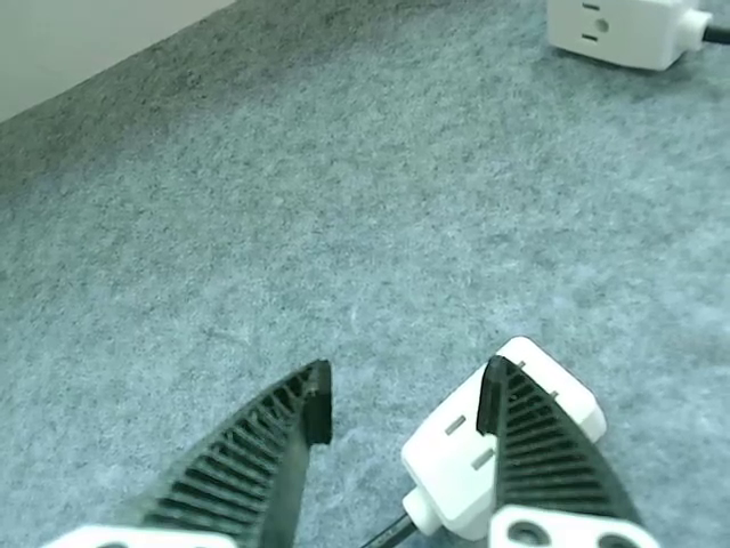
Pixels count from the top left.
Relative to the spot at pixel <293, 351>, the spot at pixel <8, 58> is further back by 7.7 inches.
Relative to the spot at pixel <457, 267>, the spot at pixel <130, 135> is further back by 6.1 inches.
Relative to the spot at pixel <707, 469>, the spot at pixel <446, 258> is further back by 2.4 inches.
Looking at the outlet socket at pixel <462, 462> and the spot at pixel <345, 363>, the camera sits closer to the outlet socket at pixel <462, 462>.
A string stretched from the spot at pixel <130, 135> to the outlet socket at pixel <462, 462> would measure 12.2 inches.
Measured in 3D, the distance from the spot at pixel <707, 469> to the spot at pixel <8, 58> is 19.9 inches.
